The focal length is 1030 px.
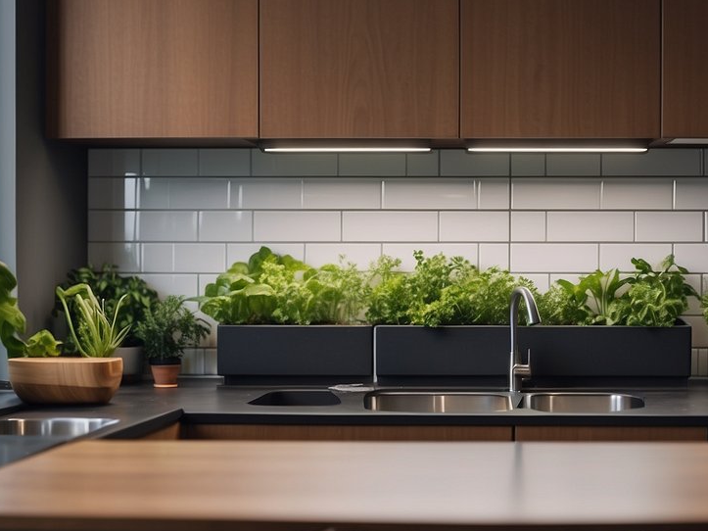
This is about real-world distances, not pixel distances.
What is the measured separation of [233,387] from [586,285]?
109cm

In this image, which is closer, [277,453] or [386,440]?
[277,453]

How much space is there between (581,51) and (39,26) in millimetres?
1536

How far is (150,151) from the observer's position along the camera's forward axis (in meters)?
3.33

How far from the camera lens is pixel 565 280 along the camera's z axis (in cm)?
311

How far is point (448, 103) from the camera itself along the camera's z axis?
2864 millimetres

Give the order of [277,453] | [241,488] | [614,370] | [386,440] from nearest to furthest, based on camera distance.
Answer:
1. [241,488]
2. [277,453]
3. [386,440]
4. [614,370]

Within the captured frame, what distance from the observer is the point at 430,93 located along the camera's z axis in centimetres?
287

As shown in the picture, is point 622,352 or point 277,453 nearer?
point 277,453

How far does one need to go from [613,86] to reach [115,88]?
1397mm

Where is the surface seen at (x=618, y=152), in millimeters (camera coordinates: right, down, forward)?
(817, -349, 3150)

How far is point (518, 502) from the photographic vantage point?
3.85 feet

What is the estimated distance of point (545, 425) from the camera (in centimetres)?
241

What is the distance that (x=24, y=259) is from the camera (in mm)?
2958

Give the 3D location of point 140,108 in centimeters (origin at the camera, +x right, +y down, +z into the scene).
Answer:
(-60, -44, 296)

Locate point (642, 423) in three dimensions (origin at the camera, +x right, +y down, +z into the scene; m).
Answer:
(0.68, 0.37, 2.38)

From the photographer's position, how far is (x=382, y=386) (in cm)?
294

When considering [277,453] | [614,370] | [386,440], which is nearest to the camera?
[277,453]

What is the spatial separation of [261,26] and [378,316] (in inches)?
35.0

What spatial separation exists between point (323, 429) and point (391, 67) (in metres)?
1.04

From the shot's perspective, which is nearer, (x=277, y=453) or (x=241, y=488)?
(x=241, y=488)

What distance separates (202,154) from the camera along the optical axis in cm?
331

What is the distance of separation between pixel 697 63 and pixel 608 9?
29 cm
